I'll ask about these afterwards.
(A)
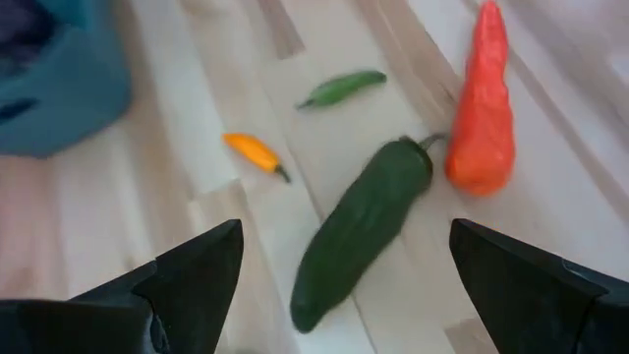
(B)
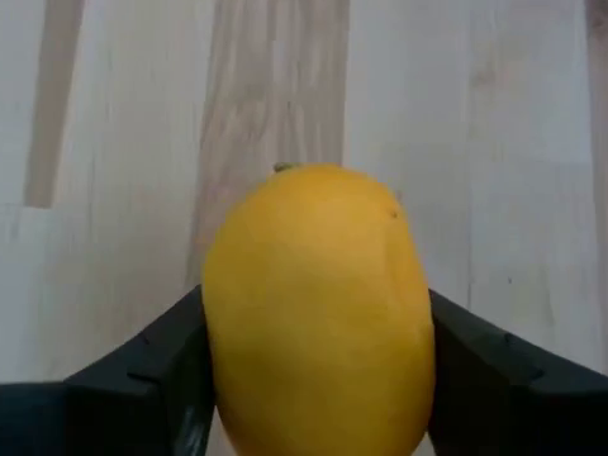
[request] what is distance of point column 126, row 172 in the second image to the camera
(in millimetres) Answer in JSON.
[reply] {"value_mm": 125}
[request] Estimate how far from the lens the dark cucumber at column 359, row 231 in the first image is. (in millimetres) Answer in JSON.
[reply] {"value_mm": 183}
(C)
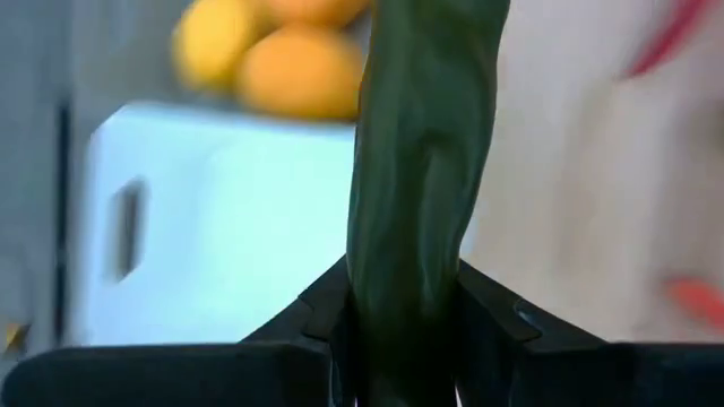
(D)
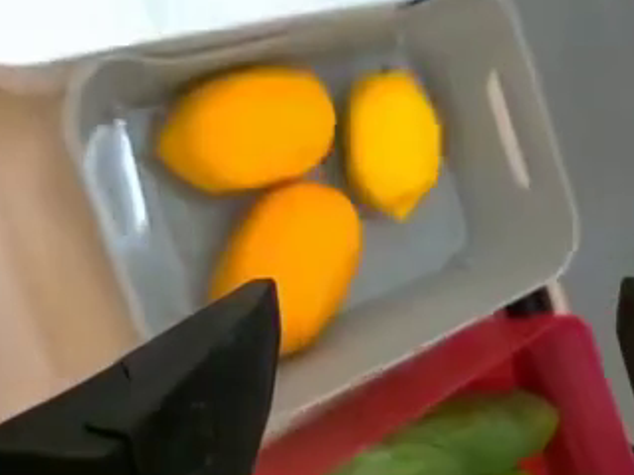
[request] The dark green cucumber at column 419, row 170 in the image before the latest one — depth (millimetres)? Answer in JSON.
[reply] {"value_mm": 75}
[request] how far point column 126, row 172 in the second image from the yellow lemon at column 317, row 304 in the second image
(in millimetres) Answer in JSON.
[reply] {"value_mm": 84}
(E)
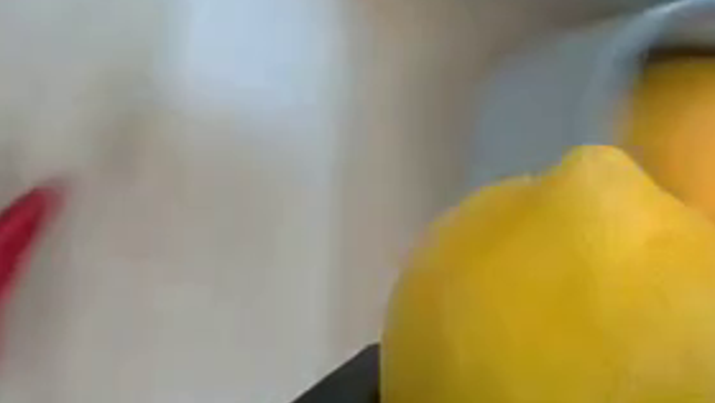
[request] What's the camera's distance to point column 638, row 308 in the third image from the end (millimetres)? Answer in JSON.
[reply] {"value_mm": 198}
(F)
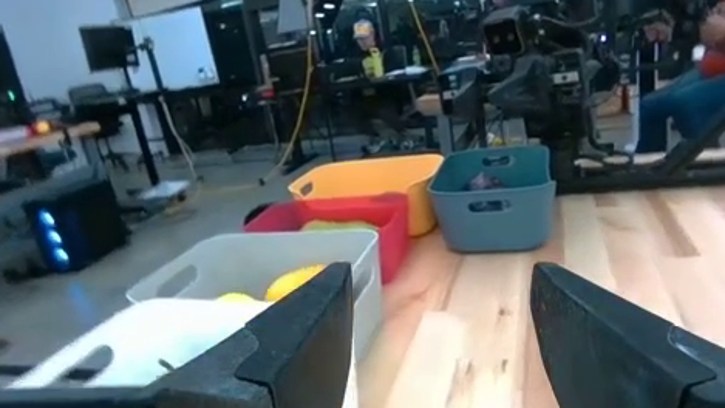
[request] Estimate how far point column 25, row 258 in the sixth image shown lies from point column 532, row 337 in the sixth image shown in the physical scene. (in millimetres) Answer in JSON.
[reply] {"value_mm": 3991}
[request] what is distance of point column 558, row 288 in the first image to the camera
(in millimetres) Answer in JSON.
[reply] {"value_mm": 64}
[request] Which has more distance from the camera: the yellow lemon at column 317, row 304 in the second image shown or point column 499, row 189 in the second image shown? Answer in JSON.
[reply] {"value": "point column 499, row 189 in the second image shown"}
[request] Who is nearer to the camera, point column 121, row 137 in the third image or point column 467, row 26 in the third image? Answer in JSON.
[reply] {"value": "point column 467, row 26 in the third image"}
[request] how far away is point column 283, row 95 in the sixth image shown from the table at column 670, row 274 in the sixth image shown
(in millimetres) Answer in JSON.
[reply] {"value_mm": 3691}
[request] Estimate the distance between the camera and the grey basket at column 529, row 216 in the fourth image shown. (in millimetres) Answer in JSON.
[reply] {"value_mm": 312}
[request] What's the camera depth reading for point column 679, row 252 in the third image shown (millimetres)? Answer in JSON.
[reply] {"value_mm": 191}
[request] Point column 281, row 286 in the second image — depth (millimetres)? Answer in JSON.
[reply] {"value_mm": 74}
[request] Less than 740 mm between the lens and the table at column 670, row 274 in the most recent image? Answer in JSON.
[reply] {"value": true}
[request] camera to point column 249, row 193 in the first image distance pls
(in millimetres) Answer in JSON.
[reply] {"value_mm": 234}
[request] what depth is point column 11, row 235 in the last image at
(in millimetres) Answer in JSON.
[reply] {"value_mm": 3523}
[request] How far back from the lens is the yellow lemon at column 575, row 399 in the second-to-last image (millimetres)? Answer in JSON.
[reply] {"value_mm": 78}
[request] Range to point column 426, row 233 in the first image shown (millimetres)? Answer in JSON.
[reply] {"value_mm": 204}
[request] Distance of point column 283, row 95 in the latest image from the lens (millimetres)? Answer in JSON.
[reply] {"value_mm": 3918}
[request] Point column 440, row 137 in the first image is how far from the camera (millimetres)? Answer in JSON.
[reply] {"value_mm": 219}
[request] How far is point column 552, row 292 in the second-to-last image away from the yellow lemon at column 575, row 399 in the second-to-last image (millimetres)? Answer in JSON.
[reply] {"value_mm": 11}
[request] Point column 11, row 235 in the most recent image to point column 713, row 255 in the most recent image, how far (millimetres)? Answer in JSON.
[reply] {"value_mm": 4086}
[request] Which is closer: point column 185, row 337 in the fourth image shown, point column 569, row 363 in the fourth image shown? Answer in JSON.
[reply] {"value": "point column 185, row 337 in the fourth image shown"}
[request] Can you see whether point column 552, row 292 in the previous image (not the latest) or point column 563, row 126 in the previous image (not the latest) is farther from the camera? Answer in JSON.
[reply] {"value": "point column 563, row 126 in the previous image (not the latest)"}
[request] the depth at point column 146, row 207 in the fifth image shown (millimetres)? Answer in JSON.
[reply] {"value_mm": 221}
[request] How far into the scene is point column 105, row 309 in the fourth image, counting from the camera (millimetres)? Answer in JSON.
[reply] {"value_mm": 293}
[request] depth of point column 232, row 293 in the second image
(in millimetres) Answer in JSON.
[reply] {"value_mm": 76}
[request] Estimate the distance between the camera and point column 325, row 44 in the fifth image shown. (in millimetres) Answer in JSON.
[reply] {"value_mm": 228}
